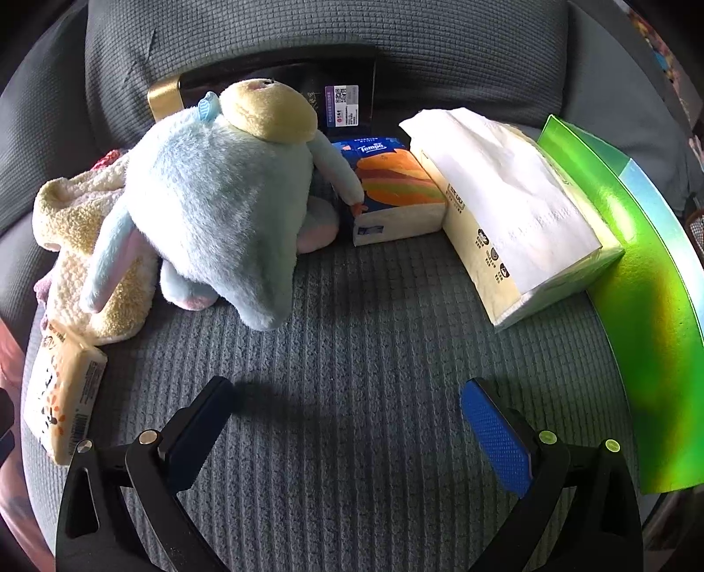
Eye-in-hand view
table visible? no
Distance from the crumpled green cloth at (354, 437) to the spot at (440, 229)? not in the image
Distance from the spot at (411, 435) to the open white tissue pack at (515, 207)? 10.3 centimeters
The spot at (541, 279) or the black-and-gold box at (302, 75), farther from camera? the black-and-gold box at (302, 75)
